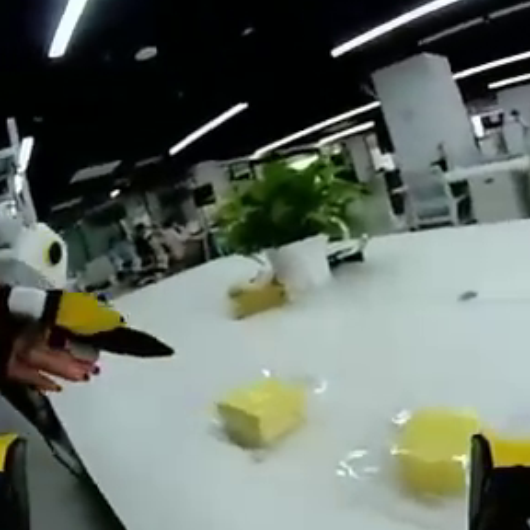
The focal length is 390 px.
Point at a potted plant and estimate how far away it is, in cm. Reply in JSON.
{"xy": [284, 214], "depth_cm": 84.8}
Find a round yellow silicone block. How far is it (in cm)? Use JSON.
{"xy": [431, 451], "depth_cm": 24.8}
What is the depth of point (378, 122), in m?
5.15
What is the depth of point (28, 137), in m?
4.03
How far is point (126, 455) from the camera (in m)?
0.44
